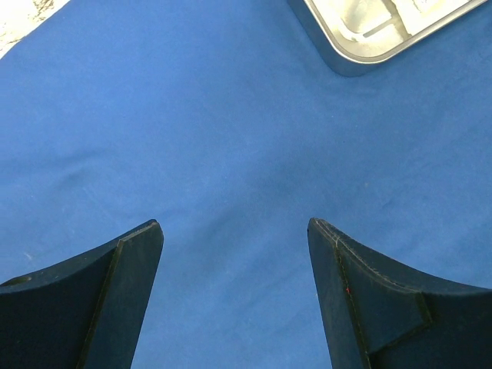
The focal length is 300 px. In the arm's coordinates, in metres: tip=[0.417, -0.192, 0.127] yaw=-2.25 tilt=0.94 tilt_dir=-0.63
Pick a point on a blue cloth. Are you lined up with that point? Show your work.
Blue cloth: at (198, 117)
Where the gripper would land if it went straight down: (246, 219)
Offset right in the image ≈ -0.040 m
Offset up in the image ≈ 0.086 m
Image right, in the arm's axes = (cos(yaw), sin(yaw)) = (cos(-2.25), sin(-2.25)) = (-0.628, -0.778)
Image up, in the arm's axes = (-sin(yaw), cos(yaw)) = (0.778, -0.628)
Move = offset right × image right + offset up × image up = -0.040 × (-0.628, -0.778) + 0.086 × (0.778, -0.628) = (0.092, -0.023) m
Goal = tip + move = (0.417, -0.192) + (0.092, -0.023) = (0.509, -0.215) m
Length of the move = √(0.092² + (-0.023)²) = 0.095 m
Lined up (within 0.02 m)? 0.095 ≥ 0.02, so no
